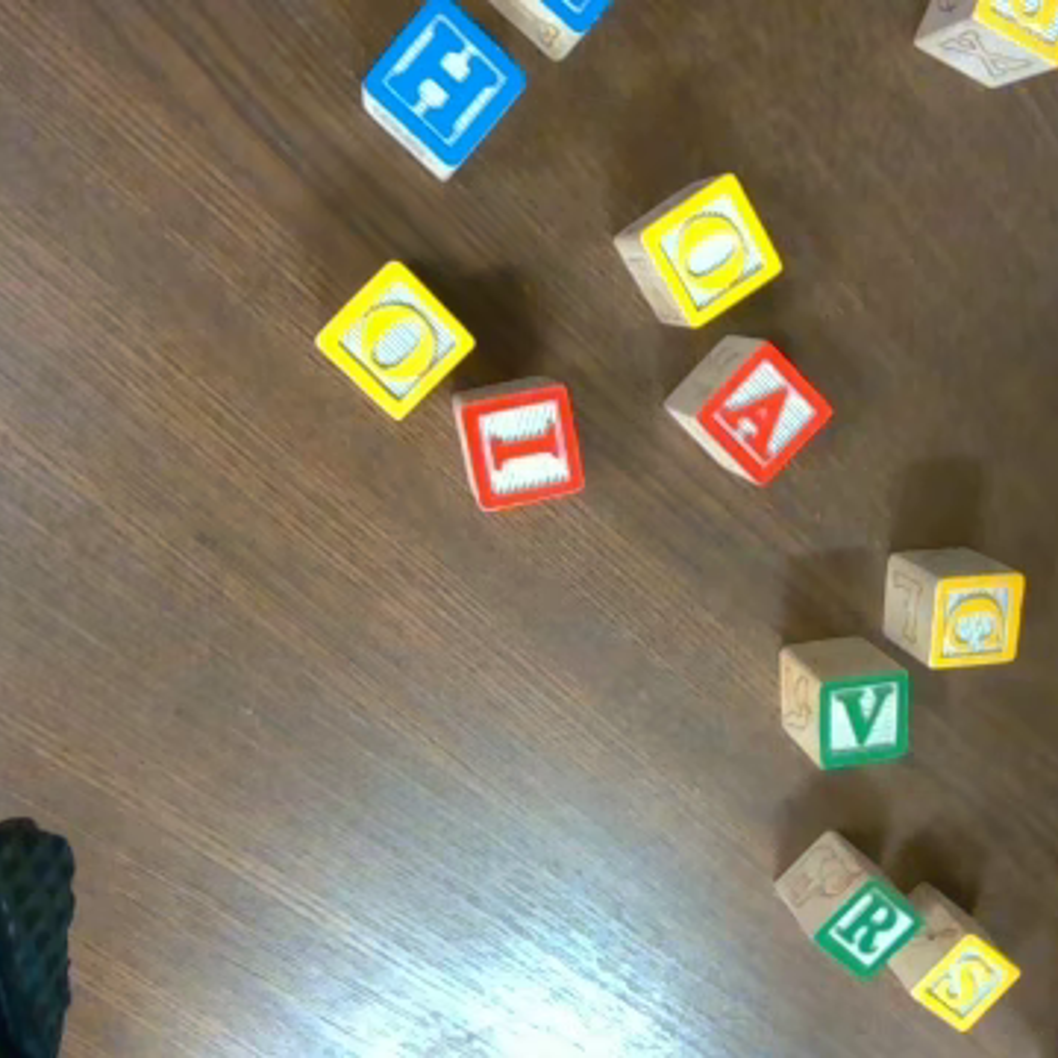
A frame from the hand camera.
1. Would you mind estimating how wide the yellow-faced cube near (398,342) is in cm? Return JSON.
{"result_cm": 3.0}
